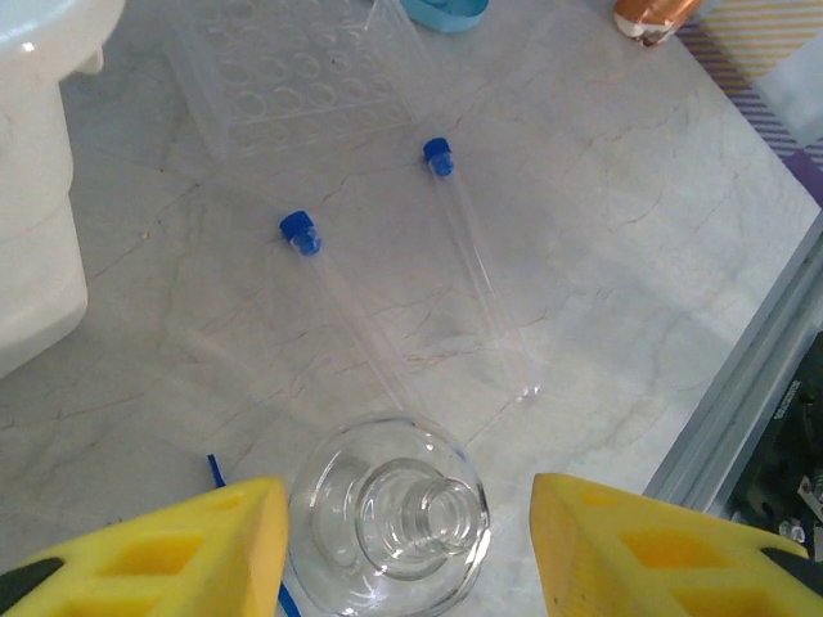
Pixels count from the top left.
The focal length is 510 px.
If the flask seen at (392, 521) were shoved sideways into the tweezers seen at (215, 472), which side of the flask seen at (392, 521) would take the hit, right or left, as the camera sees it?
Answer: left
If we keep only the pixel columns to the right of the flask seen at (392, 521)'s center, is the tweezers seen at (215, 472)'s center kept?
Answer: no
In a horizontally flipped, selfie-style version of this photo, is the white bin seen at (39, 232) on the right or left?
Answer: right
